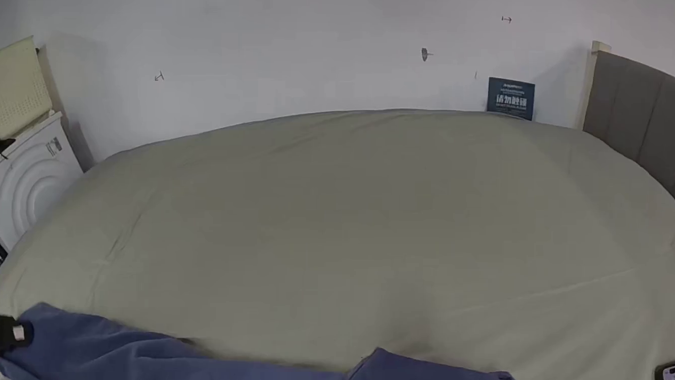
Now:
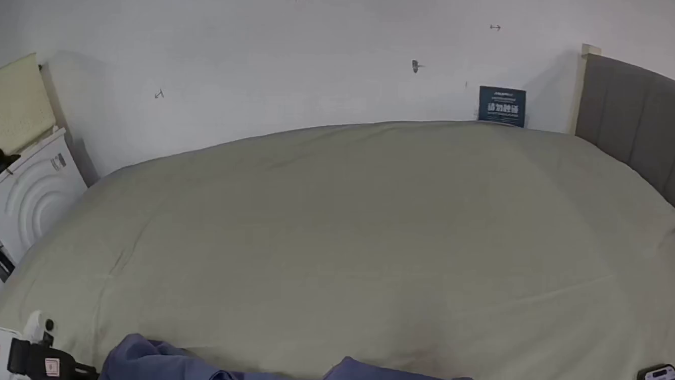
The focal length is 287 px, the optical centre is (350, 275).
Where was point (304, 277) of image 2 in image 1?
[317, 263]
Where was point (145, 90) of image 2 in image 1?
[144, 73]
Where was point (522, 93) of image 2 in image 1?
[530, 86]
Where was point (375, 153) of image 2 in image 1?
[385, 139]
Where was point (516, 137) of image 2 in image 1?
[525, 130]
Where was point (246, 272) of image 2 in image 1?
[253, 257]
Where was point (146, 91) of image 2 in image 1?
[145, 74]
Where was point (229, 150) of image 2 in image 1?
[230, 134]
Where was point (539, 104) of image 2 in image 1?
[547, 98]
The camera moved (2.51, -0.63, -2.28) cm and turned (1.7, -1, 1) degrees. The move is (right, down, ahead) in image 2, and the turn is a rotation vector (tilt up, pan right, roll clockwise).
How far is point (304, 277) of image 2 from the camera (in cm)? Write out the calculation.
Match in image 1: (317, 263)
Lens distortion: small
Without the rotation = (317, 263) rotated by (-1.7, 1, -1) degrees = (322, 272)
Parallax in x = 322 - 304 = 18 px
Pixels from centre = 322 - 350 = -28 px
Depth = (focal length * move right - pixels from centre * move ahead) / parallax = (287 * 2.51 - (-28) * (-2.28)) / 18 = (720.37 - 63.84) / 18 = 656.53 / 18 = 36.5 cm
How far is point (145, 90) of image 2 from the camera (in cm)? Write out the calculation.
Match in image 1: (144, 73)
Lens distortion: too large to triangulate
Depth by eye ≈ 80.9 cm
